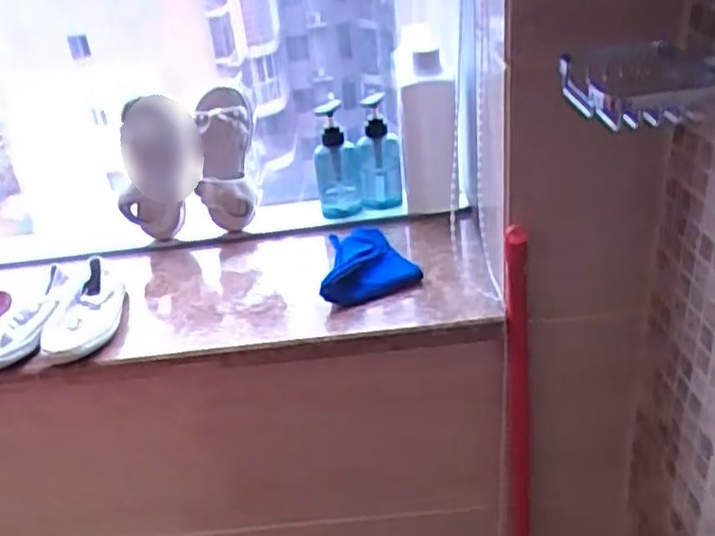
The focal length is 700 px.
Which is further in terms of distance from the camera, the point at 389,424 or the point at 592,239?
the point at 389,424

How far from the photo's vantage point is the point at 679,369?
730mm

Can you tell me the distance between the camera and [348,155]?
91.3 cm

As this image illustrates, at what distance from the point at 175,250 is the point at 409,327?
38.7 cm

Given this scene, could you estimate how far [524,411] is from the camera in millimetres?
900

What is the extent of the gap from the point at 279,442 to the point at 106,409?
0.212 m

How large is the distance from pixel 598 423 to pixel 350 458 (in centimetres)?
30.9

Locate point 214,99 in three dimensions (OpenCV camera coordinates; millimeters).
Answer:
(-169, -199, 819)

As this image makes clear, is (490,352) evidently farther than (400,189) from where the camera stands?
No

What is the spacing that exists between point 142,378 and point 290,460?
9.10 inches

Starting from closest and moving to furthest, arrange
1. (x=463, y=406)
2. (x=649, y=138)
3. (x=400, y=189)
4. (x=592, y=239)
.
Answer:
(x=649, y=138) < (x=592, y=239) < (x=463, y=406) < (x=400, y=189)

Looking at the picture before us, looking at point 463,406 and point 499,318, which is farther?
point 463,406

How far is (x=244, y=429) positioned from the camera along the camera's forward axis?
84.6 centimetres

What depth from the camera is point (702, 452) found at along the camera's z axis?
2.285ft

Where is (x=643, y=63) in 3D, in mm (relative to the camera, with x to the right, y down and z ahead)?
(222, -159, 553)

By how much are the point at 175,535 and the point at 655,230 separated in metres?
0.709

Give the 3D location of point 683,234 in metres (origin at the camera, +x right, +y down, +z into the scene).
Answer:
(0.303, -0.031, 0.660)

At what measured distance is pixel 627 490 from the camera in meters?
0.864

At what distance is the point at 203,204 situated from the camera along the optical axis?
2.986 ft

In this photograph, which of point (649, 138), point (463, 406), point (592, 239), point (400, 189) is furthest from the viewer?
point (400, 189)

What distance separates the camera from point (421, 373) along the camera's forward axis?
80.9 centimetres

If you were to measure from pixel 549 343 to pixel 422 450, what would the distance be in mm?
209

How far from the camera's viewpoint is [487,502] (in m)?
0.934
